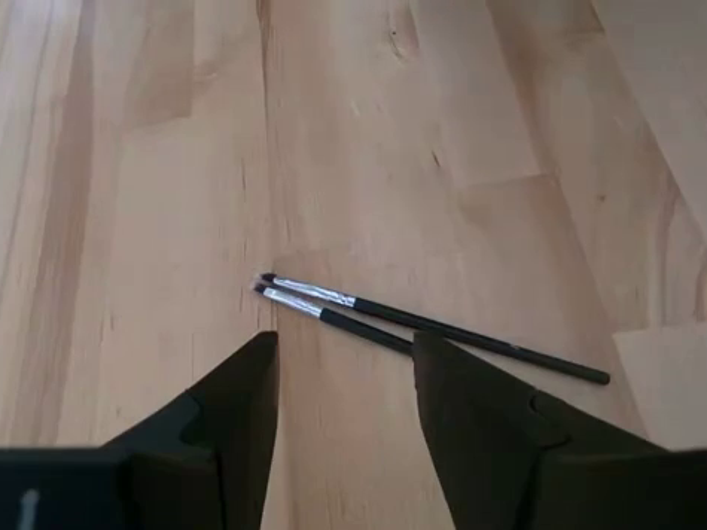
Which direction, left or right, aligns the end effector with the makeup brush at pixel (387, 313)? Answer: right
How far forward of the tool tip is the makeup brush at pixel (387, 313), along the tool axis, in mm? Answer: 99
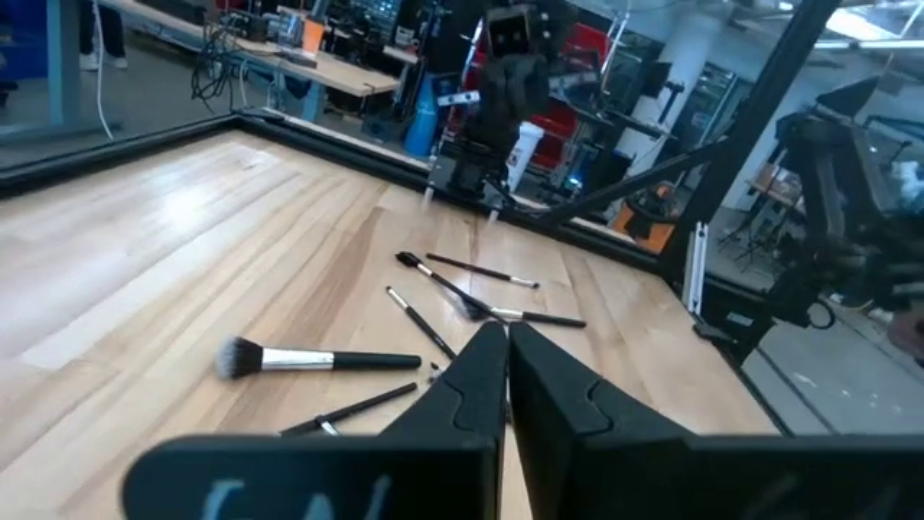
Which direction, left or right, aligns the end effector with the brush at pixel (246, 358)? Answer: left
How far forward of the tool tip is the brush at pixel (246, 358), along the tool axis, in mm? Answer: 160
